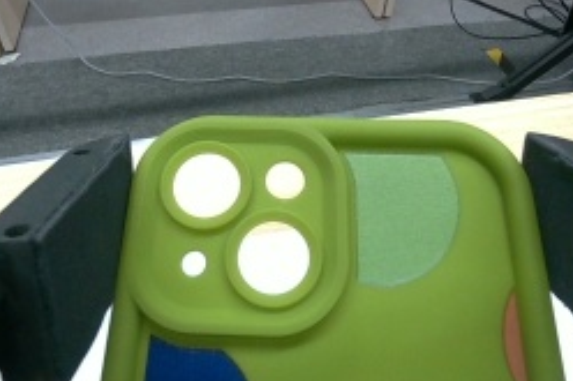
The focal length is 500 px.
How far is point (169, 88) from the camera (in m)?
1.385
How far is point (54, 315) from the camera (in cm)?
6.7
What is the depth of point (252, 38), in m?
1.566
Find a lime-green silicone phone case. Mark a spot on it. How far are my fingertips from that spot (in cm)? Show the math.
Where the fingertips would meet: at (326, 160), depth ~ 11.4 cm
Lime-green silicone phone case: at (333, 275), depth ~ 8.5 cm
Forward = object depth - fingertip depth = 8.5 - 11.4 = -2.9 cm
Right of the fingertips ~ -0.1 cm
Down from the fingertips ~ 1.8 cm
Distance = sqrt(forward**2 + right**2 + down**2) = sqrt((-2.9)**2 + (-0.1)**2 + 1.8**2) = 3.4 cm
